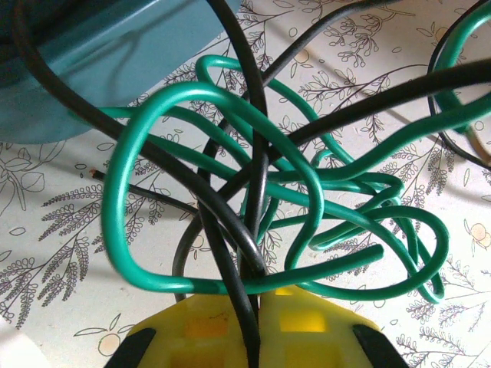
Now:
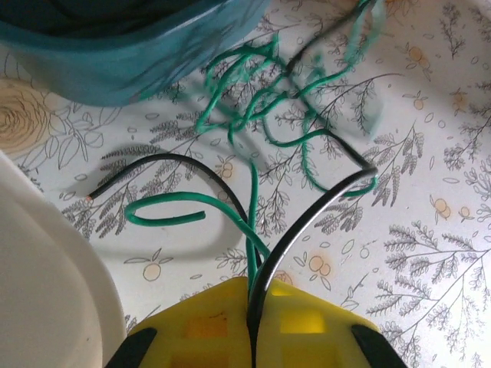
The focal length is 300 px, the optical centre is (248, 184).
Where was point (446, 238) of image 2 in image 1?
[486, 275]
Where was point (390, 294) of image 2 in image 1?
[414, 351]
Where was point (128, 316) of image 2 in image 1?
out of view
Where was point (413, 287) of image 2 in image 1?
[443, 340]
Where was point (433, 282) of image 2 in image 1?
[470, 332]
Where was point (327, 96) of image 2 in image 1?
[329, 101]
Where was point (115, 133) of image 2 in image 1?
[59, 171]
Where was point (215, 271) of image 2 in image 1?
hidden
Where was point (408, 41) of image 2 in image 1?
[434, 20]
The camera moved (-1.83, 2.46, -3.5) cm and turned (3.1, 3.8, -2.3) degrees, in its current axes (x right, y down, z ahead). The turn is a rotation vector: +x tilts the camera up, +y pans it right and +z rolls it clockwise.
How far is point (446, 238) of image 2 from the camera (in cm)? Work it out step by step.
In image 1: (486, 275)
Lens distortion: small
Without the rotation = (486, 275) rotated by (-3.1, -3.8, 2.3) degrees = (455, 297)
Shift in y = 297 - 238 = 59 px
Pixels from centre = 297 - 184 = 113 px
Depth = (focal length * move down - pixels from centre * move ahead) / shift = (300 * 2.46 - 113 * (-3.5)) / 59 = (738 - (-395.5)) / 59 = 1133.5 / 59 = 19.2 cm
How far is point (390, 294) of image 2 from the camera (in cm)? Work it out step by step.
In image 1: (414, 351)
Lens distortion: small
Without the rotation = (414, 351) rotated by (-3.1, -3.8, 2.3) degrees = (387, 373)
Shift in y = 373 - 294 = 79 px
Pixels from centre = 373 - 184 = 189 px
Depth = (focal length * move down - pixels from centre * move ahead) / shift = (300 * 2.46 - 189 * (-3.5)) / 79 = (738 - (-661.5)) / 79 = 1399.5 / 79 = 17.7 cm
